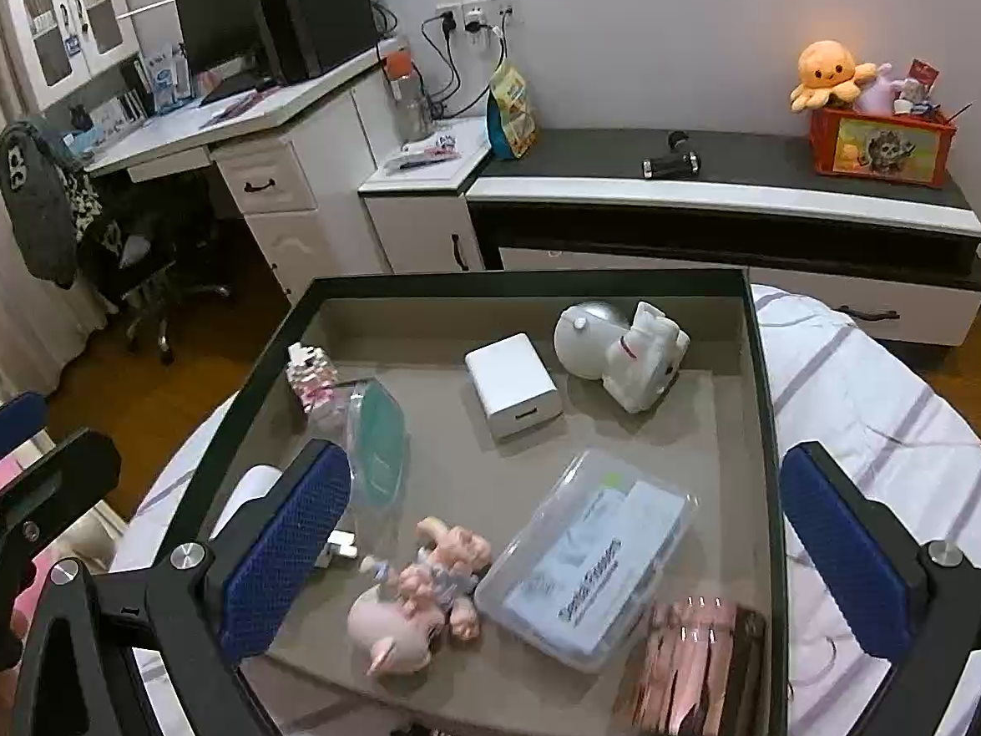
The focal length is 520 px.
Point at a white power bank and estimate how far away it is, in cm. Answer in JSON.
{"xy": [518, 393], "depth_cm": 26.7}
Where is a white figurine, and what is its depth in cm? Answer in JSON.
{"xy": [638, 359], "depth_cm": 25.1}
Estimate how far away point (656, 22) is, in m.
1.106
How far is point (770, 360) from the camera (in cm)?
28.6
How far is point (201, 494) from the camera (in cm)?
20.9
